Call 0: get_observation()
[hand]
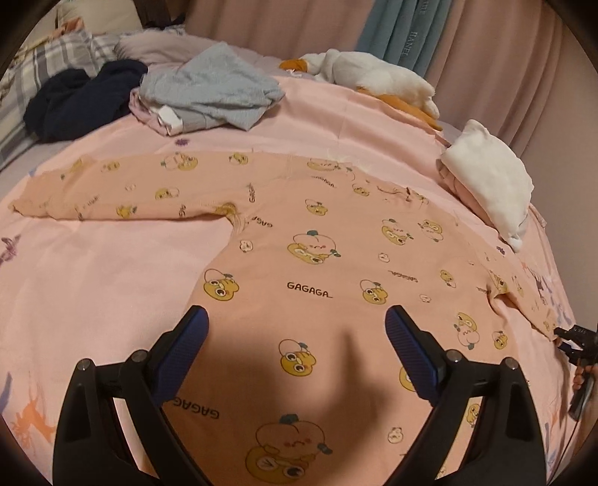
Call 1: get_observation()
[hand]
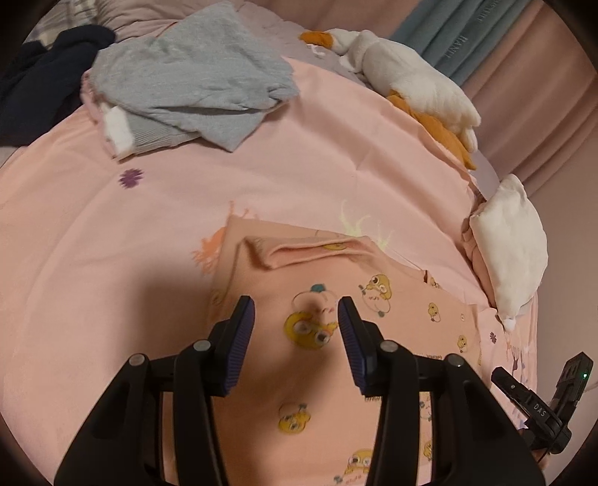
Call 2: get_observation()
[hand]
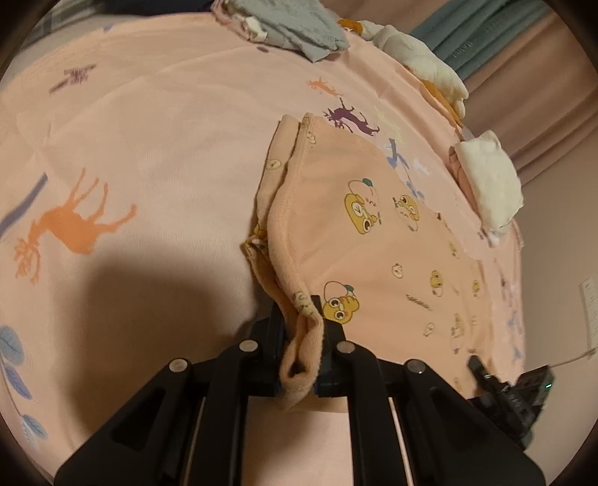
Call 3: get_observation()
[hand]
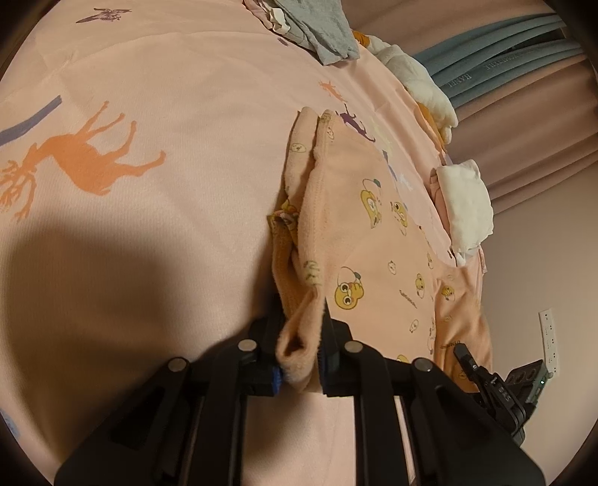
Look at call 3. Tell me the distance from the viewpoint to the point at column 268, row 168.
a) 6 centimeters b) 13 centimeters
b) 13 centimeters
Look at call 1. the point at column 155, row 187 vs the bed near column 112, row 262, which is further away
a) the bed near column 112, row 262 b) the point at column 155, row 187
b) the point at column 155, row 187
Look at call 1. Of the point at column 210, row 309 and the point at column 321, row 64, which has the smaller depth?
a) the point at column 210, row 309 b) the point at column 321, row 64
a) the point at column 210, row 309
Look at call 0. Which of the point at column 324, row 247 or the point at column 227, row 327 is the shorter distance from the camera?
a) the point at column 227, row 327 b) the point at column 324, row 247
a) the point at column 227, row 327
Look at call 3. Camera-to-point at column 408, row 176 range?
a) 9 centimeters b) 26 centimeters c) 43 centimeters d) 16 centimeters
c) 43 centimeters
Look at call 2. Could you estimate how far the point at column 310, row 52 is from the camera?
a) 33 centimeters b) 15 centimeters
a) 33 centimeters
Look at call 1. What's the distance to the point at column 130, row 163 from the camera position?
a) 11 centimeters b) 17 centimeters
b) 17 centimeters
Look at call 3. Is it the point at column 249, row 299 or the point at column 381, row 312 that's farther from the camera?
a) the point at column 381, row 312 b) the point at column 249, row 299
a) the point at column 381, row 312
